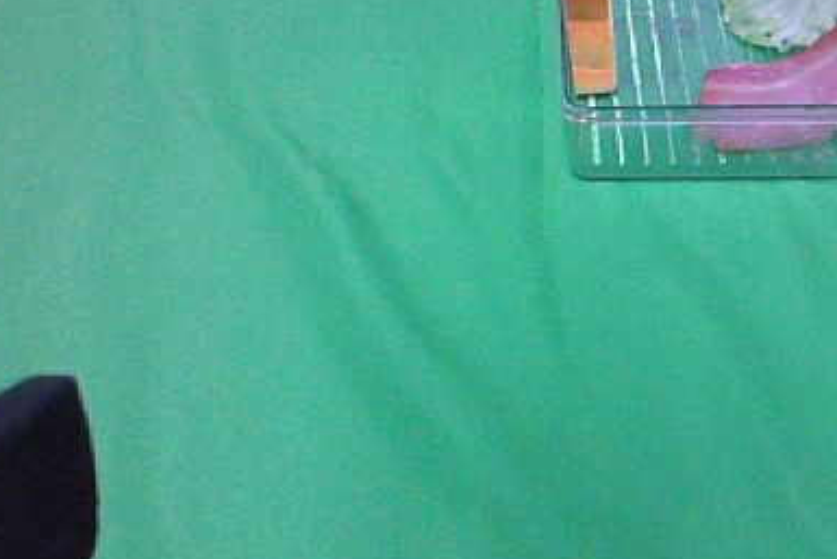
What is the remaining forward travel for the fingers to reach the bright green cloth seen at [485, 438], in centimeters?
About 22.3 centimeters, forward only.

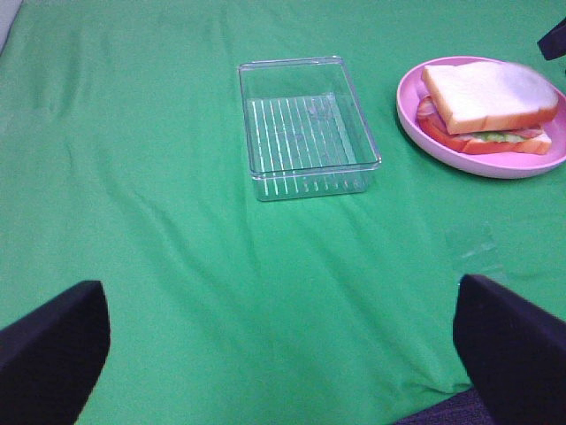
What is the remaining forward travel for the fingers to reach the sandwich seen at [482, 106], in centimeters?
About 38.3 centimeters, forward only.

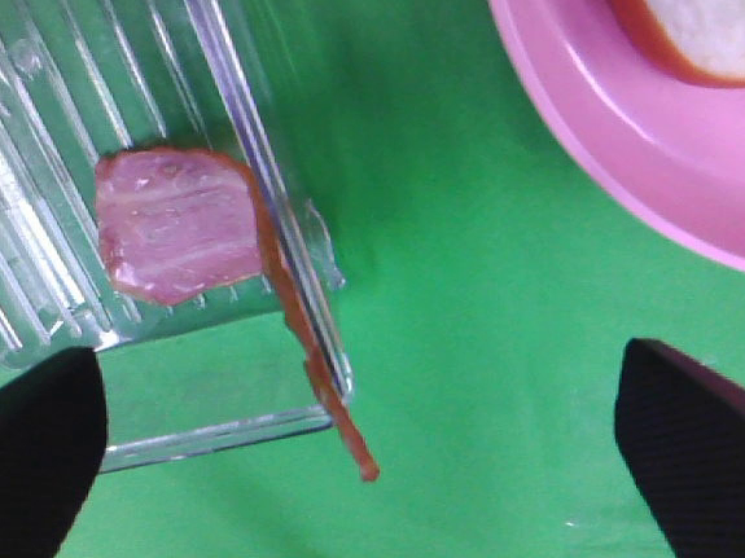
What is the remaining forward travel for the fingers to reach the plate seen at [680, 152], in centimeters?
About 6.1 centimeters, forward only.

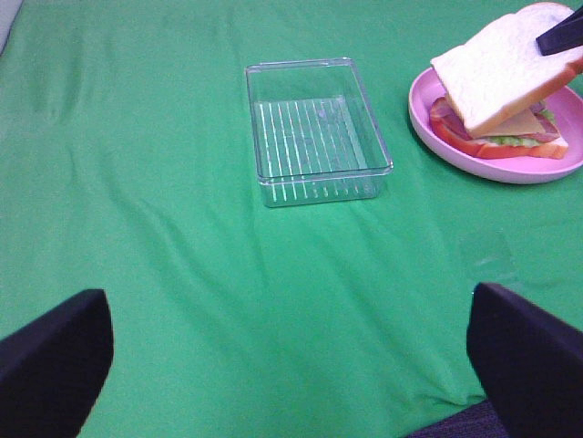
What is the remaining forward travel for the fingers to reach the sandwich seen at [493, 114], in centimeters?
About 36.7 centimeters, forward only.

